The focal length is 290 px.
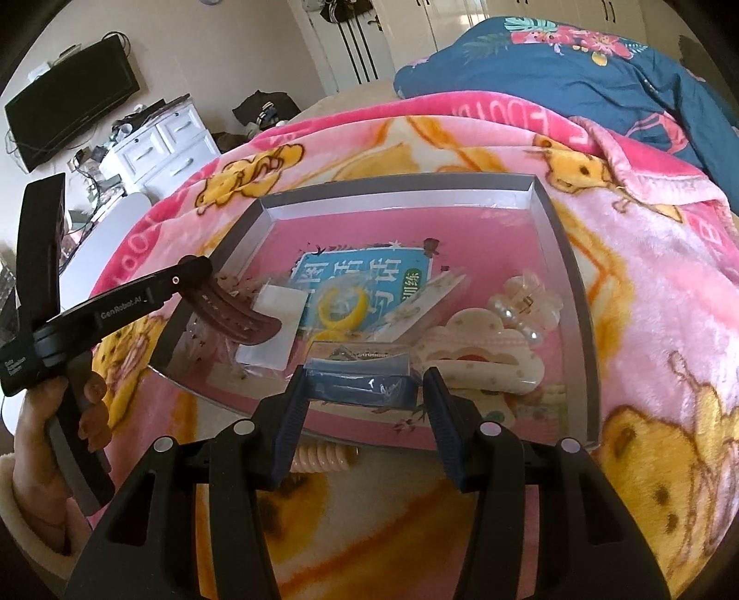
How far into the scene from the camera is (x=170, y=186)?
3.395ft

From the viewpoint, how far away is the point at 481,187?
0.764ft

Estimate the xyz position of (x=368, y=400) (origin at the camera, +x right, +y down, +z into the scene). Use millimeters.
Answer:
(0, 35, 100)

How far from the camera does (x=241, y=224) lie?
284 millimetres

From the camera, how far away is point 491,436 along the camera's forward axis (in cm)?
6.9

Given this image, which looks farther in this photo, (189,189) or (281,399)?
(189,189)

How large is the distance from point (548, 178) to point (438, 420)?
295 mm

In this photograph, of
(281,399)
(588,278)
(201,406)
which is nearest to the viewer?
(281,399)

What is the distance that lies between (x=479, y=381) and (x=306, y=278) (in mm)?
166

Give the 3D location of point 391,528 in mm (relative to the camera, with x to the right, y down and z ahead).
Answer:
(13, 116, 112)

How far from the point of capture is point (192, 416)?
0.184m

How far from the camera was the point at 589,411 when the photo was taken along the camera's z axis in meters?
0.097

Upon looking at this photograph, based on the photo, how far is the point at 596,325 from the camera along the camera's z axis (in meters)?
0.145

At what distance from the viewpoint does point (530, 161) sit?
0.849 feet

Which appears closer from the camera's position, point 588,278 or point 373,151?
point 588,278

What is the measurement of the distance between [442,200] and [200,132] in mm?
1521

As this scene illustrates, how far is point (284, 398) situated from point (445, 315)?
9.7 cm

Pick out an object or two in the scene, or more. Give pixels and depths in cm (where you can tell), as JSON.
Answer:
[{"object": "peach coil hair tie", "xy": [319, 459]}, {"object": "grey-rimmed tray", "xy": [397, 185], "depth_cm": 25.7}, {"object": "yellow ring", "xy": [342, 305]}, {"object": "brown hair clip", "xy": [240, 323], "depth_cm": 19.1}, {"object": "pearl clip", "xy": [522, 305], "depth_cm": 14.3}, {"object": "small blue box", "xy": [360, 388], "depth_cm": 10.0}]
